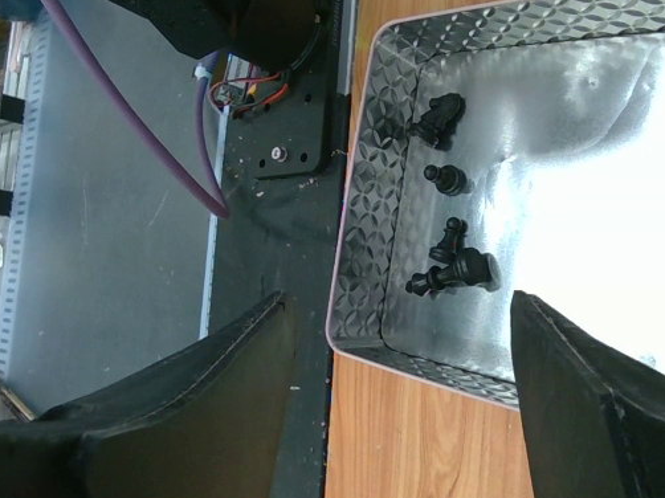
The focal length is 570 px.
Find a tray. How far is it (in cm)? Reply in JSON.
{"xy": [604, 76], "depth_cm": 26.8}
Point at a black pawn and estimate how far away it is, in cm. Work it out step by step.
Position in the image: (441, 254)
Endpoints: (438, 262), (459, 220)
Apparent size = sqrt((459 - 438)^2 + (262 - 220)^2) = 47 px
Actual size: about 2.5 cm
Depth = focal length * actual size / apparent size = 570 * 2.5 / 47 = 30.3 cm
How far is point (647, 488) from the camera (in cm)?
6.3
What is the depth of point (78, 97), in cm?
58.4
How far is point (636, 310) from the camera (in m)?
0.248
